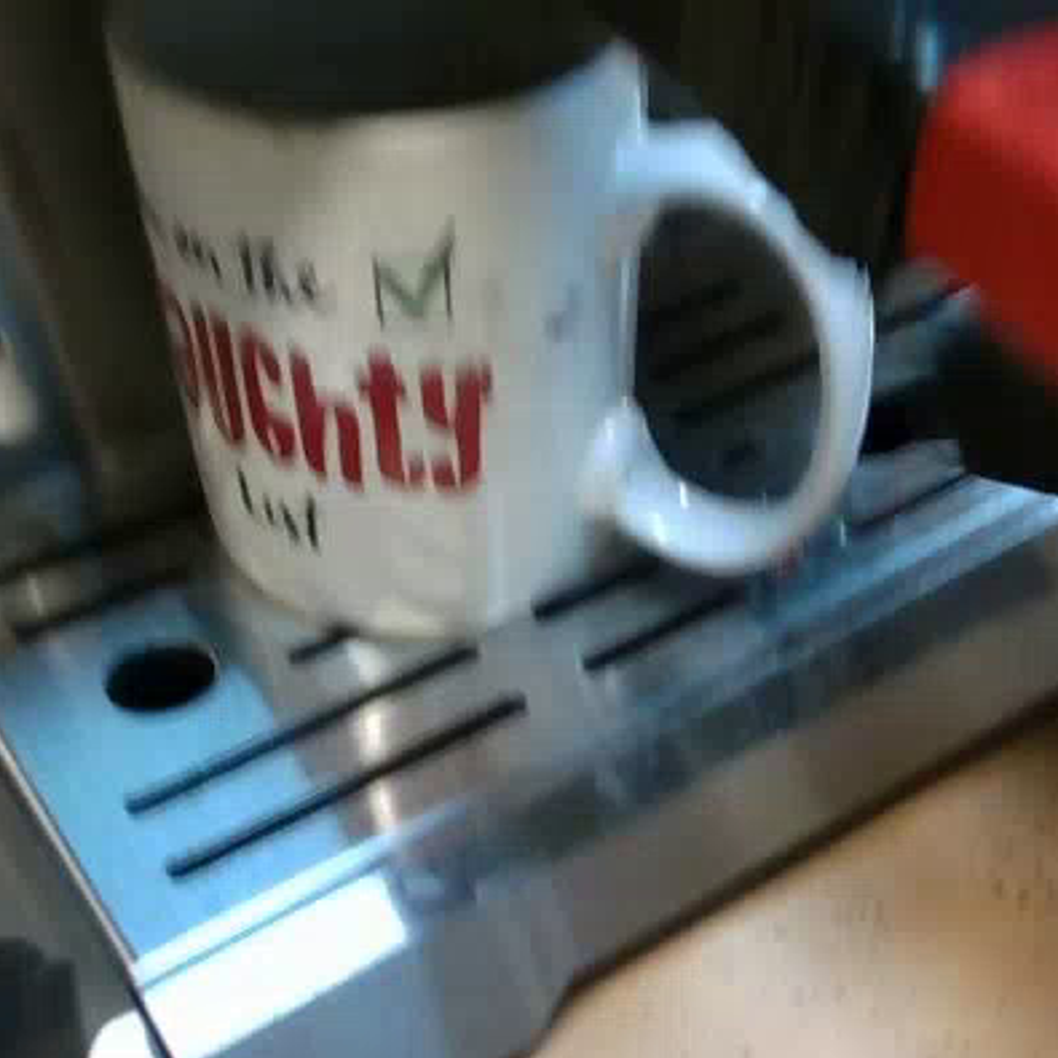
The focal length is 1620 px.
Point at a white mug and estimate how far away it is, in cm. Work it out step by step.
Pixel: (403, 309)
Endpoints: (169, 323), (870, 357)
Size in the image = sqrt((870 - 169)^2 + (357 - 323)^2) = 702 px
True size ≈ 11.0 cm
Depth = focal length * true size / size in the image = 1620 * 11.0 / 702 = 25.4 cm
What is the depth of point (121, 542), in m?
0.302
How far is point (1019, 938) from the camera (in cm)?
31.1
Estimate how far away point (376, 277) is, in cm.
23.3
